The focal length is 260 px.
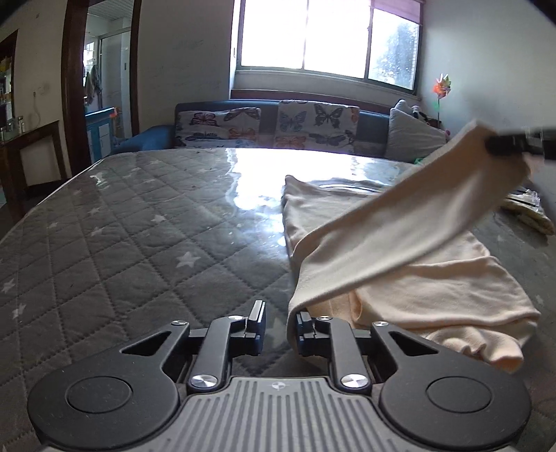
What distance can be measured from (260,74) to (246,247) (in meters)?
2.49

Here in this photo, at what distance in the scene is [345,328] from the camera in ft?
0.31

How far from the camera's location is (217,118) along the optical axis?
1.62 meters

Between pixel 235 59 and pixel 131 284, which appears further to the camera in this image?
pixel 235 59

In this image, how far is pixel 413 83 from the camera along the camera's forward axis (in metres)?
2.28

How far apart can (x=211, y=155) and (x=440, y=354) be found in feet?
1.88

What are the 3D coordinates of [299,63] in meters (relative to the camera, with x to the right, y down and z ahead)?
(0.208, -1.891, 2.222)

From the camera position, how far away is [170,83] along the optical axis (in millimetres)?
1608

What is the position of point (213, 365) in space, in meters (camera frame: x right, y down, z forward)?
(-0.019, 0.036, 0.068)

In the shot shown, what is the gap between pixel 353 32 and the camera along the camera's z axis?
200.6 centimetres

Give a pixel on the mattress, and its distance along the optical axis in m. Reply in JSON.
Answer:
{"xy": [139, 223], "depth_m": 0.293}

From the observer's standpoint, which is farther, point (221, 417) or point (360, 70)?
point (360, 70)

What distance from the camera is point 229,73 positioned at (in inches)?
65.31

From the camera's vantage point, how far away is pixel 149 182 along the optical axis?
1.331 ft

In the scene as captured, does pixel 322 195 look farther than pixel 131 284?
Yes

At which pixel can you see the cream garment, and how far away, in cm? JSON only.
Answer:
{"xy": [434, 285], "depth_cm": 22.0}

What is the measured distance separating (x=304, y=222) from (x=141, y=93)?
2.10 metres

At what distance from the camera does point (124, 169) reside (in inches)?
18.45

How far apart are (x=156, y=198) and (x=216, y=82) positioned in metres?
1.81
